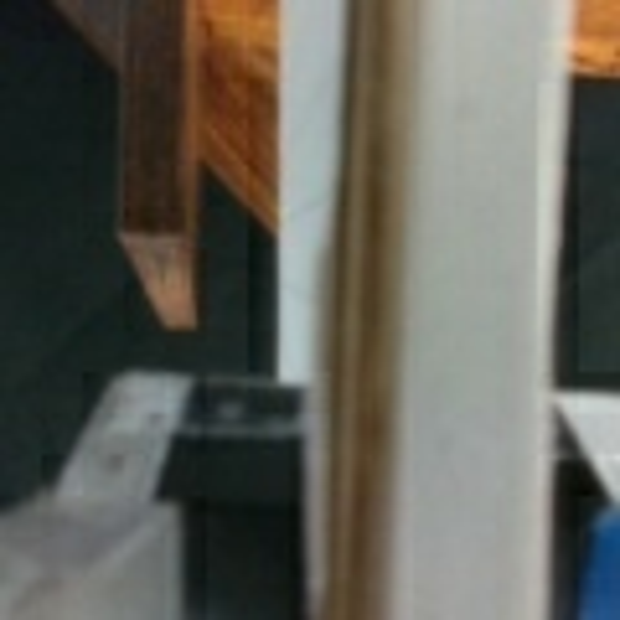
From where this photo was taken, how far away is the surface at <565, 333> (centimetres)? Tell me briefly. The depth of the surface at <565, 333> is 55.5 cm.
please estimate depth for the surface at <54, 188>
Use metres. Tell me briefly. The distance from the camera to the surface at <54, 188> is 0.587 m.
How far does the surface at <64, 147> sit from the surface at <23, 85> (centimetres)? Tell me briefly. distance from the surface at <23, 85> to the surface at <64, 147> is roughly 5.3 cm
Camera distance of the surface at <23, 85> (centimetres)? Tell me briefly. From the lens, the surface at <23, 85> is about 58.3 cm away.
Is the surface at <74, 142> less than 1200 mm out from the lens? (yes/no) Yes.
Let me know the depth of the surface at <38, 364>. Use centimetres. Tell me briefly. The camera is separated from the surface at <38, 364> by 60.0 cm.
